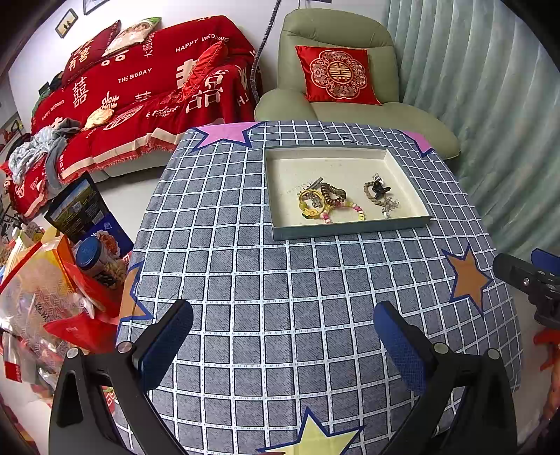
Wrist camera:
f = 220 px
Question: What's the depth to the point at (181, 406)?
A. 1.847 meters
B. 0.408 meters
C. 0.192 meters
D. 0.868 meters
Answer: C

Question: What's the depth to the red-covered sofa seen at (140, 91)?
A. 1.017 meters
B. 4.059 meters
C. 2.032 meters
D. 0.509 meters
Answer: A

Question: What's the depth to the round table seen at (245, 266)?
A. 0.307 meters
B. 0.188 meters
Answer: A

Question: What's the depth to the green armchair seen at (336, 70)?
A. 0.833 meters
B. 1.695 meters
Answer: A

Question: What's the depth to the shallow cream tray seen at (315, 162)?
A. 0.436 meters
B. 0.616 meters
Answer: A

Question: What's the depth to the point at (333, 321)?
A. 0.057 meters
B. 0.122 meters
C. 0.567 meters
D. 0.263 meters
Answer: D

